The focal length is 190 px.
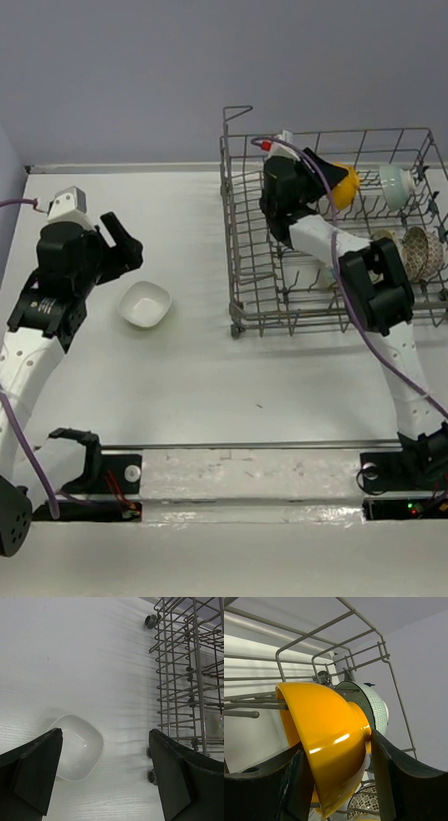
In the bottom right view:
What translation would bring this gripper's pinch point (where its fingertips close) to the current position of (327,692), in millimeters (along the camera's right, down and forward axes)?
(-14, -32, -12)

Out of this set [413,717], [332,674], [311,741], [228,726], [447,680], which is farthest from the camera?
[413,717]

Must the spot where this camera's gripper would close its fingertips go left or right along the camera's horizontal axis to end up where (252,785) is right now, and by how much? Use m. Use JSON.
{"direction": "left", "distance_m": 0.030}

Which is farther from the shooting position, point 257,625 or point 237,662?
point 257,625

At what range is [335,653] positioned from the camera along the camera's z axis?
55.7cm

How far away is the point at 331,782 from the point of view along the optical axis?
111mm

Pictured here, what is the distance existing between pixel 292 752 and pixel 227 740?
0.510 feet

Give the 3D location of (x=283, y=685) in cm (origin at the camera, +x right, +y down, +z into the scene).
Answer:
(-3.6, -1.6, 13.2)

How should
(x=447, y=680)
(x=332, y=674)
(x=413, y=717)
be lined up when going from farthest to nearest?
(x=413, y=717) > (x=447, y=680) > (x=332, y=674)

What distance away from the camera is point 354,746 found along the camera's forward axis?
123mm

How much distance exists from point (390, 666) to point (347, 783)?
0.916 feet

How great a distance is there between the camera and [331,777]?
111mm

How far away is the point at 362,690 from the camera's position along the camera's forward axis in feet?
0.816

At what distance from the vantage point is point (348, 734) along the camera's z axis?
123mm

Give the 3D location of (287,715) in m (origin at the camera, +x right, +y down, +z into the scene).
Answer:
(-0.048, 0.007, 0.191)

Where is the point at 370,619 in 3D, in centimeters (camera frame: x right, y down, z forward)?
(7.6, -19.9, 40.2)

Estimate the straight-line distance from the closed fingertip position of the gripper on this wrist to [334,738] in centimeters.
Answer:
3.4

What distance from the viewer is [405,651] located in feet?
1.603

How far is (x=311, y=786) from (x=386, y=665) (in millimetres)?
466

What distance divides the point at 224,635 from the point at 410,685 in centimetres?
42.6

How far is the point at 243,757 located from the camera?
227 mm

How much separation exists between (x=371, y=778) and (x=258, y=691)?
1.232ft

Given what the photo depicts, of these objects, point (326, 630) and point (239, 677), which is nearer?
point (239, 677)

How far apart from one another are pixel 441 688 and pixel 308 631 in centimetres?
35.4

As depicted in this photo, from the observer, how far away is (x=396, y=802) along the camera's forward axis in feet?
0.209

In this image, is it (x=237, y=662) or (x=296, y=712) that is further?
(x=237, y=662)

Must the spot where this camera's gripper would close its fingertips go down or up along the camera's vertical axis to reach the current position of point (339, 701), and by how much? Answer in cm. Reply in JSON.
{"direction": "up", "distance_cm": 2.6}
